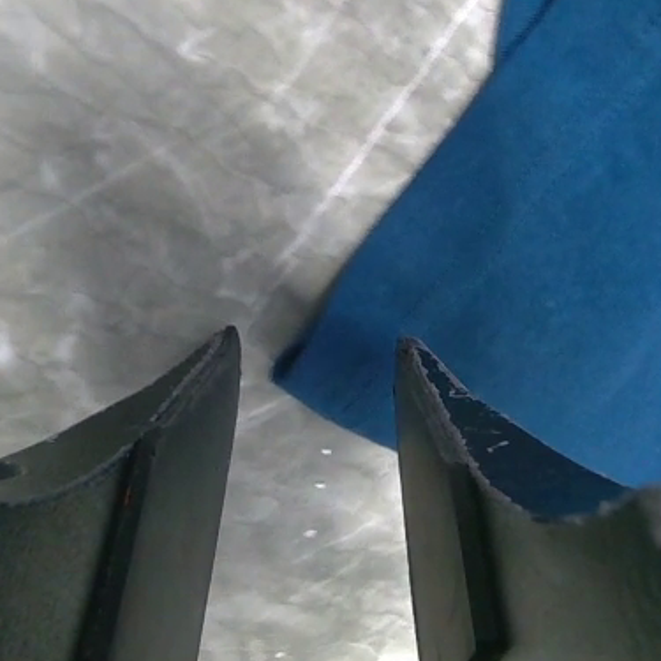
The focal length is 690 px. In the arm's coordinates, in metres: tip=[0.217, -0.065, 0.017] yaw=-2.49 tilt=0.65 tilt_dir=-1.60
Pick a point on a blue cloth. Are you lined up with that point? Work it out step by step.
Blue cloth: pixel (649, 245)
Where the gripper would land if lowered straight down: (297, 328)
Offset right in the picture ~ 0.086 m
Offset up in the picture ~ 0.014 m
Picture right, in the arm's axes = (cos(yaw), sin(yaw)) = (cos(-2.49), sin(-2.49)) = (-0.795, -0.606)
Picture up, in the arm's axes = (-sin(yaw), cos(yaw)) = (0.606, -0.795)
Move = offset right * picture right + offset up * picture up = 0.086 * (-0.795, -0.606) + 0.014 * (0.606, -0.795) = (-0.060, -0.063) m
Goal = tip + move = (0.217, -0.065) + (-0.060, -0.063) = (0.157, -0.128) m
Distance to move = sqrt((-0.060)**2 + (-0.063)**2) = 0.087 m
Lined up (within 0.02 m)? 0.087 >= 0.02, so no
